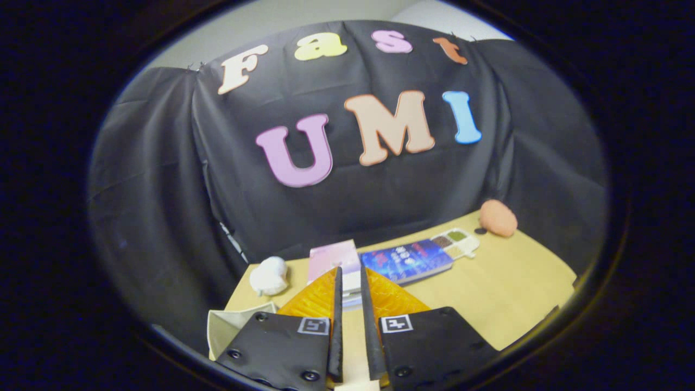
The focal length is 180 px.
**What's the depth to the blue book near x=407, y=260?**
18.6 in

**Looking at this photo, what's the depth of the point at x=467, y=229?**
24.1 in

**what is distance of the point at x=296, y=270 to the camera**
23.7 in

